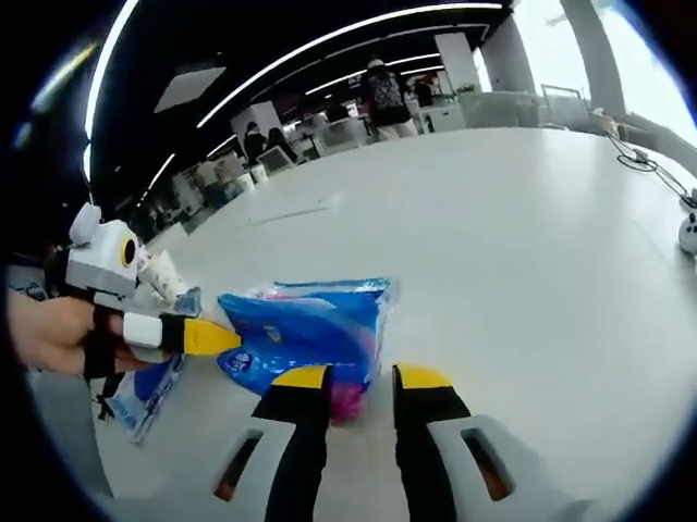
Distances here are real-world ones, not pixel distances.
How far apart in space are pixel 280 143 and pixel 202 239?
263.6 cm

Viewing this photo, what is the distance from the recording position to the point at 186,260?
0.47m

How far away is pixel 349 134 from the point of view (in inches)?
92.56

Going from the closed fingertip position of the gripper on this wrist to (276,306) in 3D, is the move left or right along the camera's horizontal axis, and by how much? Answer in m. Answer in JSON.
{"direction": "left", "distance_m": 0.066}

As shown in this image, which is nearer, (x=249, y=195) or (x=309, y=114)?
(x=249, y=195)

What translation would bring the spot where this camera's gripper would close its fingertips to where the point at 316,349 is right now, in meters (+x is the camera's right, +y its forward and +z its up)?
(-0.038, 0.010, 0.002)

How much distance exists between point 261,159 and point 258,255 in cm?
290.9

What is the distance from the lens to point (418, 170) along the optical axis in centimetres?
39.3

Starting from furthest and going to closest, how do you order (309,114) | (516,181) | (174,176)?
(174,176) > (309,114) > (516,181)

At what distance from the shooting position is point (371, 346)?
12.0 centimetres

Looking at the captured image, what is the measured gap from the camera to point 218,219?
2.353ft

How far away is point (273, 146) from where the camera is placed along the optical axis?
2.62 meters

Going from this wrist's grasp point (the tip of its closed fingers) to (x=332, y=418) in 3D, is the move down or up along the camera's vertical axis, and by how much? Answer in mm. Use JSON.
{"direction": "down", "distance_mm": 29}

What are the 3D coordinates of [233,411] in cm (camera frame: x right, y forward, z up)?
(-9.1, 12.3, -10.6)

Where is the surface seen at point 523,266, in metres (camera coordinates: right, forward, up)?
(0.129, 0.147, -0.001)

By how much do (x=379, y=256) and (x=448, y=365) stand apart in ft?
0.42

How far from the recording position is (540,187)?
0.23 meters

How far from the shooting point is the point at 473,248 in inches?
7.24

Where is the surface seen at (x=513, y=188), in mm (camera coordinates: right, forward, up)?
(206, 245, 103)

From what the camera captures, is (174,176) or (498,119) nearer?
(498,119)

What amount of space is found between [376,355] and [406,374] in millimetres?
27

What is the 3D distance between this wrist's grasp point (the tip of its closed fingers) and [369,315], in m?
0.03

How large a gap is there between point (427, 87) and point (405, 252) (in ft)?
18.13

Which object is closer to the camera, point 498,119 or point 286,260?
point 286,260

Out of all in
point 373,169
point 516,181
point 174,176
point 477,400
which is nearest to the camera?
point 477,400

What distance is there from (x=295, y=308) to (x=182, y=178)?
6.08 m

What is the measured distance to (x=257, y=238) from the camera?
37.5 cm
